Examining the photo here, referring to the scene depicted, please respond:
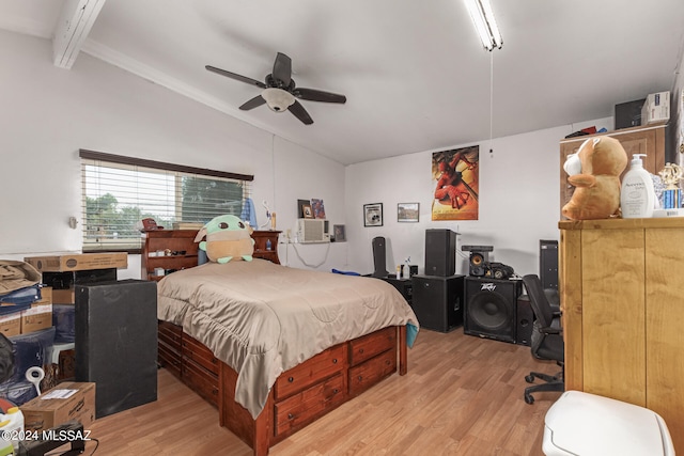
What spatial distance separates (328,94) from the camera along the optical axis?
2.76m

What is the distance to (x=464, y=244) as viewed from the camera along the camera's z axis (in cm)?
435

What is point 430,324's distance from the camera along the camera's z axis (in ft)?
13.2

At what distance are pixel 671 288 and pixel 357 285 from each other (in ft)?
6.15

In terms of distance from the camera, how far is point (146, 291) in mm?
2312

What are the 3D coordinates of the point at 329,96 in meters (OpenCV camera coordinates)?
(-0.11, -1.14, 2.79)

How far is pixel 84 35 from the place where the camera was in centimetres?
264

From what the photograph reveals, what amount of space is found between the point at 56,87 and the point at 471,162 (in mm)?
4569

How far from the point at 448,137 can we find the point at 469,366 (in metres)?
2.75

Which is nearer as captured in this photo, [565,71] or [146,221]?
[565,71]

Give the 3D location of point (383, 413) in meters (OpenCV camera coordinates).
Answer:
(0.28, 1.24, 2.16)

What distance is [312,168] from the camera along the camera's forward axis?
5152 millimetres

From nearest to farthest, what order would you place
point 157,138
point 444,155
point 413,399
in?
1. point 413,399
2. point 157,138
3. point 444,155

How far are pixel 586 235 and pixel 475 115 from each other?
115 inches

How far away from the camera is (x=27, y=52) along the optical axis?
2861 millimetres

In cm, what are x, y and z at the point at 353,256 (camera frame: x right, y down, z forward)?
(20, 50, 563)

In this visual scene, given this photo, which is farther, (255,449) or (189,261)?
(189,261)

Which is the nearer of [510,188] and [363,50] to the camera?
[363,50]

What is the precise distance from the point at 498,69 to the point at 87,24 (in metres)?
3.34

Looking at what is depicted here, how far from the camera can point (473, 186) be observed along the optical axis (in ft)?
14.0

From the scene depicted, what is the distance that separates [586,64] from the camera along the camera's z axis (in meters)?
2.52

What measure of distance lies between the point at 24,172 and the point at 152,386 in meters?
2.20

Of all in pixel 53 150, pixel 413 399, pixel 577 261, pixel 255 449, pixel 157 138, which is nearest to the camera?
pixel 577 261
